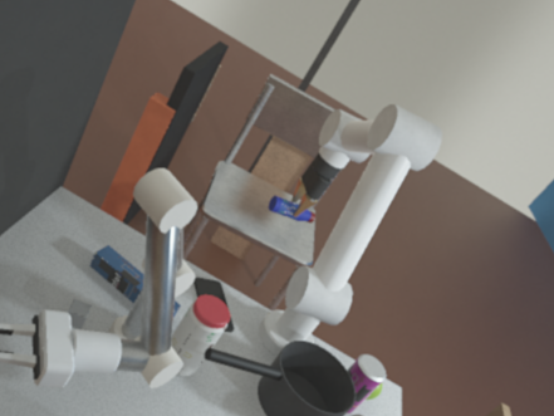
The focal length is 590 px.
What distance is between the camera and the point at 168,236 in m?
0.826

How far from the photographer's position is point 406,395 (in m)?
2.536

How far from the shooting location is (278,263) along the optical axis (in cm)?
281.8

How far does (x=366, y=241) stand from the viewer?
47.06 inches

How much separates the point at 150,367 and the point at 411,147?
62.5 centimetres

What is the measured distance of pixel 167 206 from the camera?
790 millimetres

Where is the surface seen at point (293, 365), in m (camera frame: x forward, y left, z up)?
(1.234, -0.034, -0.330)

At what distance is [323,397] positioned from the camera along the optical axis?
122.9 centimetres

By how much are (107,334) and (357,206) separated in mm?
551

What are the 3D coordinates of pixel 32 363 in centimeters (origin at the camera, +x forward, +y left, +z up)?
(78.4, 33.7, -21.5)

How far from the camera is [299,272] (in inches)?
48.99

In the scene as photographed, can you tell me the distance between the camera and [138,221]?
2513 millimetres

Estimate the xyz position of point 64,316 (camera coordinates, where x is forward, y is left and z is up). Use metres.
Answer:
(0.847, 0.314, -0.160)

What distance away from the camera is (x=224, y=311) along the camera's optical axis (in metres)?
1.049

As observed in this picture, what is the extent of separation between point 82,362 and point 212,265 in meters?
1.717
